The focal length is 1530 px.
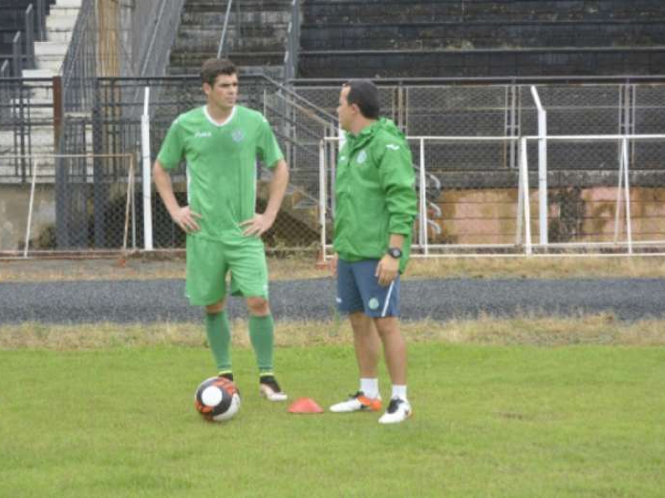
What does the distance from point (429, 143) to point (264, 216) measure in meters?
13.8

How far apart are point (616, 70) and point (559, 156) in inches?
159

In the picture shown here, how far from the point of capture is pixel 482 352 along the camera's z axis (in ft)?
37.4

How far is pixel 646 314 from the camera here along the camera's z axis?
13948mm

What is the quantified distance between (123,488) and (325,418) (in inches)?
80.0

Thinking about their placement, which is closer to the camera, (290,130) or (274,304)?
(274,304)

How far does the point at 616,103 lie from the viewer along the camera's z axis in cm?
2267

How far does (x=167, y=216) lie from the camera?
2244 centimetres

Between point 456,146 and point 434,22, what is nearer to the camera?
point 456,146

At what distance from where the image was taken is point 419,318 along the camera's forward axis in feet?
45.6

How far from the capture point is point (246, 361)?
36.6 ft

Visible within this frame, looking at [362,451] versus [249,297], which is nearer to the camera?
[362,451]

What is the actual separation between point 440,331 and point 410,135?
10.5 meters

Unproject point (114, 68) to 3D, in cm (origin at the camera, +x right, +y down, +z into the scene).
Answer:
(-346, -287, 2425)

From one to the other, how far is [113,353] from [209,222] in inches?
119

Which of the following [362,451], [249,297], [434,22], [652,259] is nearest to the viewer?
[362,451]

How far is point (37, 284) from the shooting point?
1711cm

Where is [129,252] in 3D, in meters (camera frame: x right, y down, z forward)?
(-2.73, 0.04, 20.58)

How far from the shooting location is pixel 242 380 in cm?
1017

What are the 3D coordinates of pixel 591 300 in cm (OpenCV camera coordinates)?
(253, 51, 1496)

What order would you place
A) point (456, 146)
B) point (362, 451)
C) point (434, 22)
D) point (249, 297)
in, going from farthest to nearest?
1. point (434, 22)
2. point (456, 146)
3. point (249, 297)
4. point (362, 451)

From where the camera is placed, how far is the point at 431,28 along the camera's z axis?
1120 inches

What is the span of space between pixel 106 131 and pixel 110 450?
50.0ft
